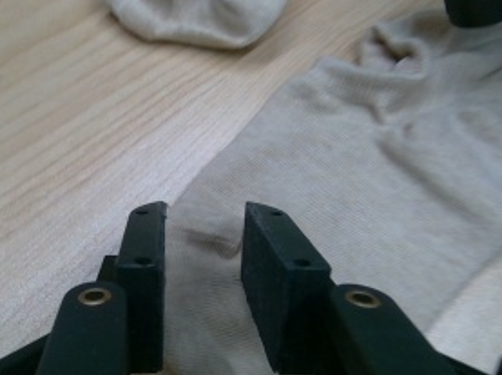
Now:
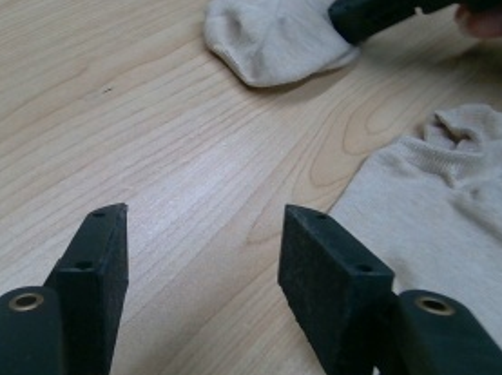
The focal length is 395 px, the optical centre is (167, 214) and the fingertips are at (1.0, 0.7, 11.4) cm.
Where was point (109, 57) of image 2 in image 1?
[3, 33]
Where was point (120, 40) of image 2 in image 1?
[19, 9]
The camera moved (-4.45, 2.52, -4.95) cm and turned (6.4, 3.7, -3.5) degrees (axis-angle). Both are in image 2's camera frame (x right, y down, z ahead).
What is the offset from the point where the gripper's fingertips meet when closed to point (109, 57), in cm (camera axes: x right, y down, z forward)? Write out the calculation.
In image 1: (3, 33)
Lens distortion: small
Corrected for the turn = (3, 33) rotated by (-6.4, -3.7, 3.5) degrees = (-10, 70)
Shift in x = -10 - 109 = -119 px
Pixels from centre = -10 - 167 = -177 px
Depth = (focal length * move right - pixels from centre * move ahead) / shift = (395 * (-4.45) - (-177) * (-4.95)) / (-119) = (-1757.75 - 876.15) / (-119) = -2633.9 / (-119) = 22.1 cm
Right of the camera = (x - centre x) * depth / focal length = (109 - 167) * 22.1 / 395 = -3.2 cm
Down from the camera = (y - centre y) * depth / focal length = (57 - 214) * 22.1 / 395 = -8.8 cm
From the fingertips = (right, down, depth) - fingertips = (-3.2, -8.8, 22.1) - (1.0, 0.7, 11.4) = (-4.2, -9.5, 10.7) cm
Is that point where the fingertips would close? no
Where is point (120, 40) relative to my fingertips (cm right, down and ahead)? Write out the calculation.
In image 1: (19, 9)
Lens distortion: small
Corrected for the turn = (19, 9) rotated by (-6.4, -3.7, 3.5) degrees = (9, 49)
Shift in x = 9 - 120 = -111 px
Pixels from centre = 9 - 167 = -158 px
Depth = (focal length * move right - pixels from centre * move ahead) / shift = (395 * (-4.45) - (-158) * (-4.95)) / (-111) = (-1757.75 - 782.1) / (-111) = -2539.85 / (-111) = 22.9 cm
Right of the camera = (x - centre x) * depth / focal length = (120 - 167) * 22.9 / 395 = -2.7 cm
Down from the camera = (y - centre y) * depth / focal length = (40 - 214) * 22.9 / 395 = -10.1 cm
From the fingertips = (right, down, depth) - fingertips = (-2.7, -10.1, 22.9) - (1.0, 0.7, 11.4) = (-3.7, -10.8, 11.5) cm
Is that point where the fingertips would close? no
